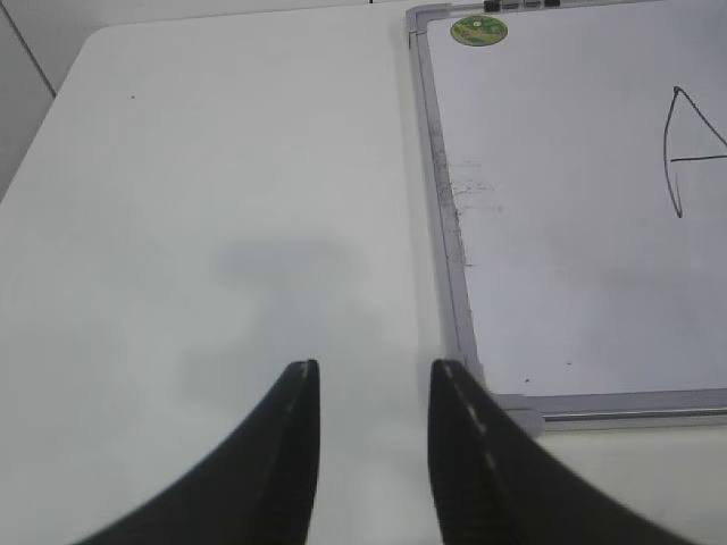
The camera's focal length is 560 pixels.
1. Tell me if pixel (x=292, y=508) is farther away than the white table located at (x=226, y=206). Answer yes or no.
no
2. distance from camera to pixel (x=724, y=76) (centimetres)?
Roughly 47.4 cm from the viewpoint.
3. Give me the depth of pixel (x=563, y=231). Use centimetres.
It's roughly 38.5 cm from the lens.
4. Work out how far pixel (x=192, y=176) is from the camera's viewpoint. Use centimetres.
It's roughly 46.2 cm from the lens.
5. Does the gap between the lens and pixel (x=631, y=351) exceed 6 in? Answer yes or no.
yes
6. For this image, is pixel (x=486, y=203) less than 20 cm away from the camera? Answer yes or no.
no
